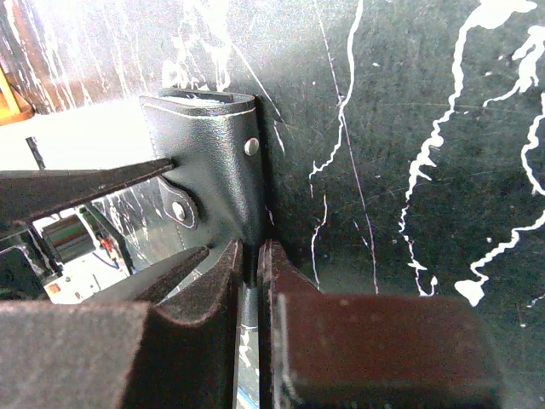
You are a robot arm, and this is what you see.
Q1. How far does the camera sit from the point at 160,128, in cm? Leave out the unit.
A1. 14.5

Q2. What distance separates the point at 436,146 from the camera, in cm? Leave out the unit.
A2. 8.1

Q3. Let me know the depth of the point at 478,282. (in cm) Leave out the unit.
A3. 8.8

Q4. Please estimate how far the point at 436,146 lies from the point at 111,147. (in cm) Leave out the unit.
A4. 26.3

Q5. please estimate depth for the point at 163,48
(in cm) Leave out the unit.
A5. 15.1

Q6. Estimate the distance between the camera and the point at 87,102. (in cm) Leave out the unit.
A6. 27.1

Q7. How much distance lies between the point at 478,282 and the point at 283,165, point to point, in cm? Leave out the unit.
A7. 7.2

